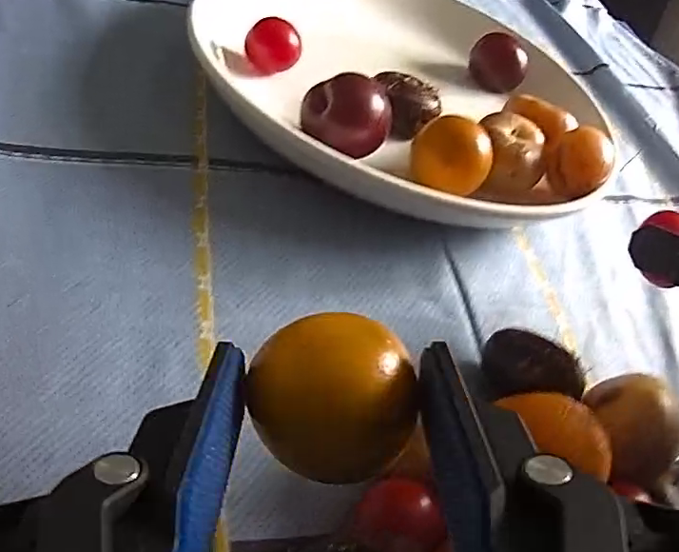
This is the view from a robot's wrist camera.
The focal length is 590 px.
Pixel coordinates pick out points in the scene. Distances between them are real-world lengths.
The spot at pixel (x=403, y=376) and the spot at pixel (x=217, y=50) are 220 millimeters apart.
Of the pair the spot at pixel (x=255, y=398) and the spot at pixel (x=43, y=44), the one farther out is the spot at pixel (x=43, y=44).
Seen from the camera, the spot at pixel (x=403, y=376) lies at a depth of 117 millimeters.
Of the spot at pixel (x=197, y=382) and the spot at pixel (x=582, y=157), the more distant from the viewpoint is the spot at pixel (x=582, y=157).
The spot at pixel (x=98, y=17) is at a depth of 308 millimeters.
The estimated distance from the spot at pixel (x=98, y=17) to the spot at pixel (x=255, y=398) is 294 millimeters.
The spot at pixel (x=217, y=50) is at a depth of 275 millimeters.
